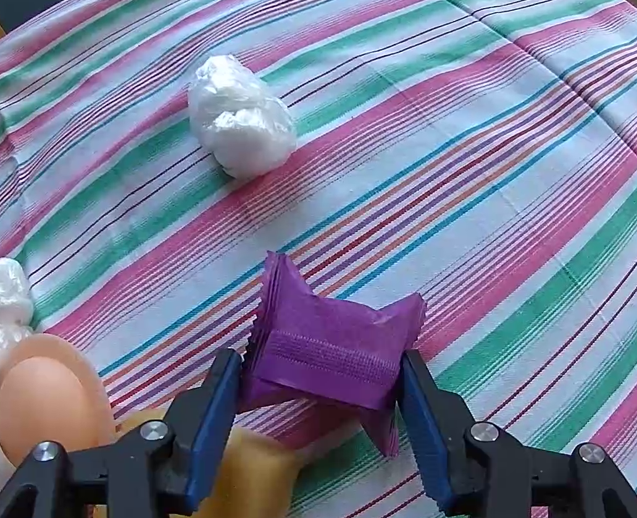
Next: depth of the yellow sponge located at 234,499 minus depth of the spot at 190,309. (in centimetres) -5.8
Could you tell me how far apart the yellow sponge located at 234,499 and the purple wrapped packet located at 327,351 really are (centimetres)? 5.6
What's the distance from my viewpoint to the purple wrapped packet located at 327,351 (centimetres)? 10.9
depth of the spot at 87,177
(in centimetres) 19.2
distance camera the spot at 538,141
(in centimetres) 16.4
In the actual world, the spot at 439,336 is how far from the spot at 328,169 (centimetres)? 8.9
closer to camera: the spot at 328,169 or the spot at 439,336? spot at 439,336
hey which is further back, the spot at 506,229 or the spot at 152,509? spot at 506,229
